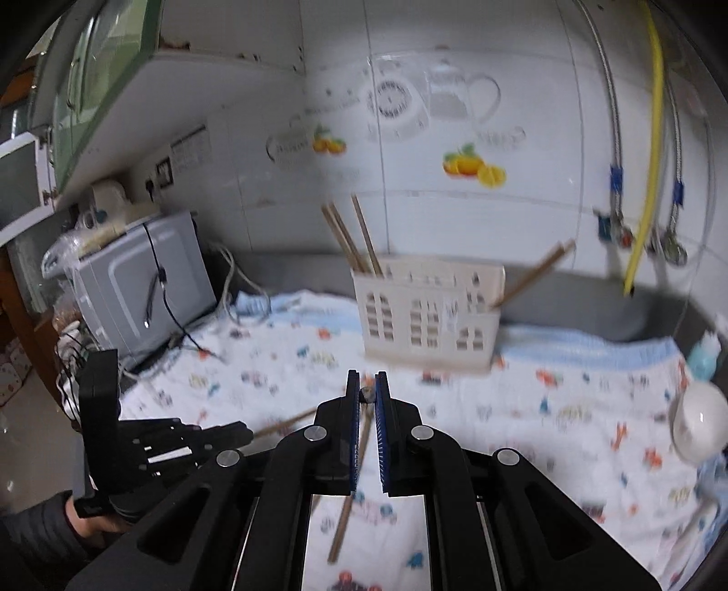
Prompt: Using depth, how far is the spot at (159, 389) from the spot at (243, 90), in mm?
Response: 568 mm

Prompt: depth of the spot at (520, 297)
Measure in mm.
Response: 414 mm

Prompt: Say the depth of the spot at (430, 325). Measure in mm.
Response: 346 mm

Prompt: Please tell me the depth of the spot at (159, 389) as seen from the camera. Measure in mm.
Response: 384 mm

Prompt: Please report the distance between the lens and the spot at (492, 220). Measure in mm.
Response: 394 mm

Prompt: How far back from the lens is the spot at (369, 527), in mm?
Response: 207 mm

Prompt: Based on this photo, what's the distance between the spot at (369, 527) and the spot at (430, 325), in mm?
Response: 246 mm

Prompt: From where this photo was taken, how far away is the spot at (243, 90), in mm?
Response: 367 mm

